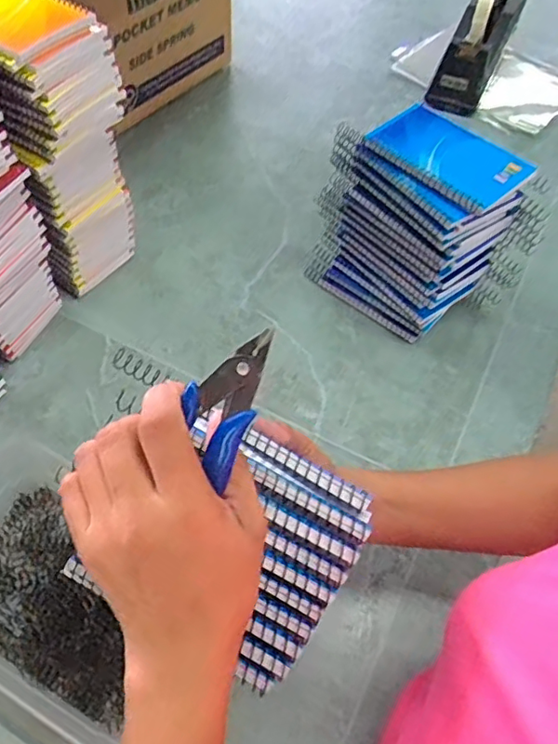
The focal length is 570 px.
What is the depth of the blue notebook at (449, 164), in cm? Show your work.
Edges: (383, 123), (513, 193)
Actual size ≈ 13.3 cm
Size in the image = sqrt((513 - 383)^2 + (193 - 123)^2) = 148 px
Depth = focal length * actual size / size in the image = 570 * 13.3 / 148 = 51.2 cm
